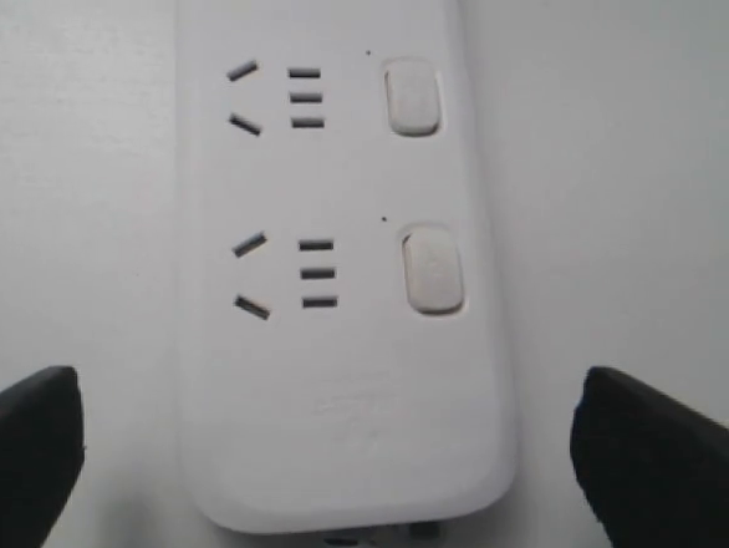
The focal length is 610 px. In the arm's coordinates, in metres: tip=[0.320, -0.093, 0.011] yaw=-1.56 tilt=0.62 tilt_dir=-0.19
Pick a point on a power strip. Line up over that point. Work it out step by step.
Power strip: at (346, 401)
Going straight down, the gripper lands at: (335, 434)
Gap right in the image ≈ 0.002 m
Gap up in the image ≈ 0.006 m
Image right, in the arm's axes = (cos(yaw), sin(yaw)) = (cos(-1.56), sin(-1.56)) = (0.011, -1.000)
Image up, in the arm's axes = (-sin(yaw), cos(yaw)) = (1.000, 0.011)
Move = gap right * image right + gap up * image up = 0.002 * (0.011, -1.000) + 0.006 * (1.000, 0.011) = (0.006, -0.002) m
New position = tip + move = (0.320, -0.093) + (0.006, -0.002) = (0.326, -0.095) m
Distance to move = sqrt(0.006^2 + (-0.002)^2) = 0.006 m
Lined up already (within 0.02 m)? 0.006 < 0.02, so yes
